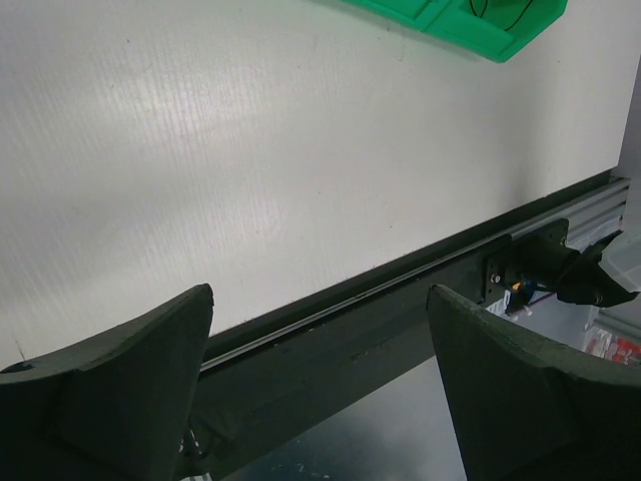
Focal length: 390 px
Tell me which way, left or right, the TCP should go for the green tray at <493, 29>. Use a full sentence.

Relative to the gripper, the green tray at <493, 29> is on the right.

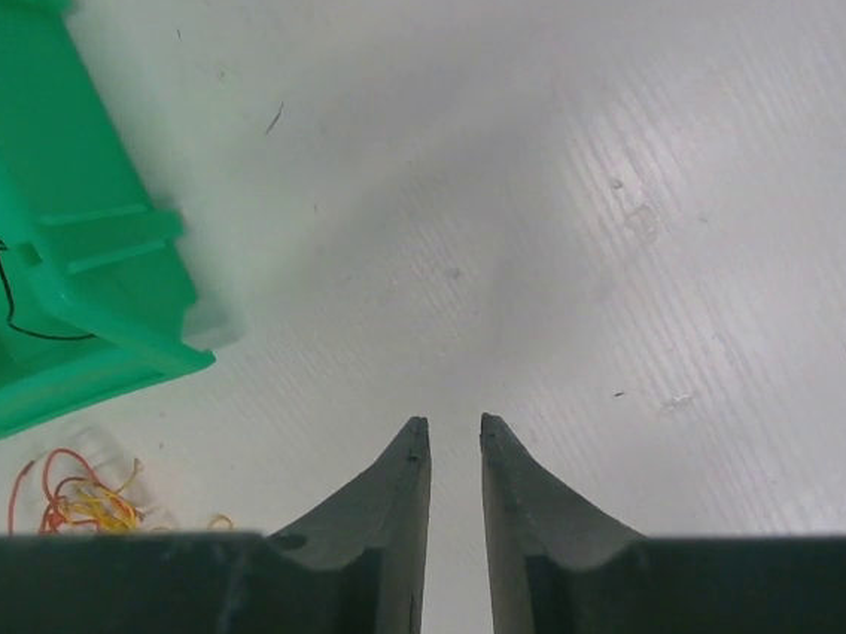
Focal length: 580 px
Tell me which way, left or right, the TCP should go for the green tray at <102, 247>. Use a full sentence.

Relative to the gripper, the green tray at <102, 247> is on the left.

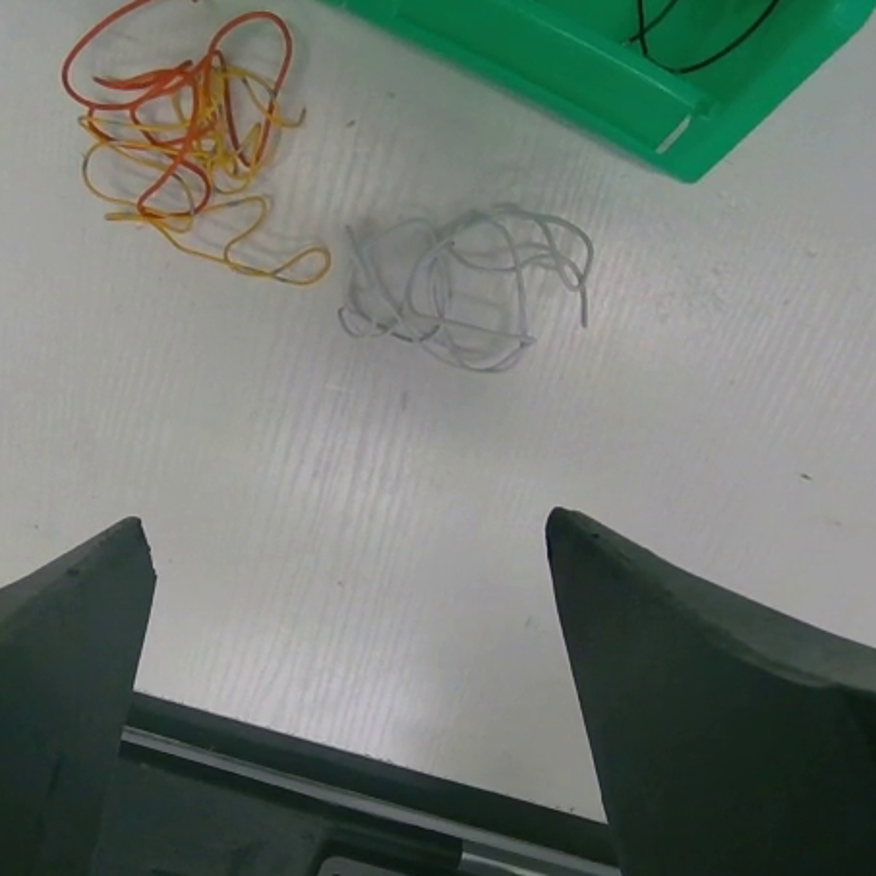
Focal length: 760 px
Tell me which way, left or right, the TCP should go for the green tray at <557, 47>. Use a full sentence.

Relative to the gripper, the green tray at <557, 47> is on the right.

